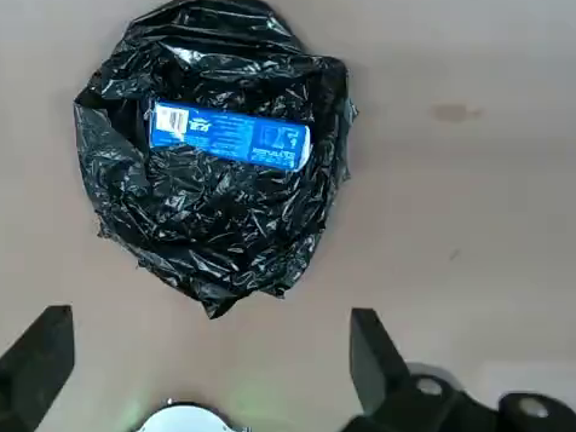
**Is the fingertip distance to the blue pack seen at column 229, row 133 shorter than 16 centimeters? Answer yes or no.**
No.

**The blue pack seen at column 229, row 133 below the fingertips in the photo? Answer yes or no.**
No.

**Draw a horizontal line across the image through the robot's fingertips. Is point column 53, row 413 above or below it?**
Below.

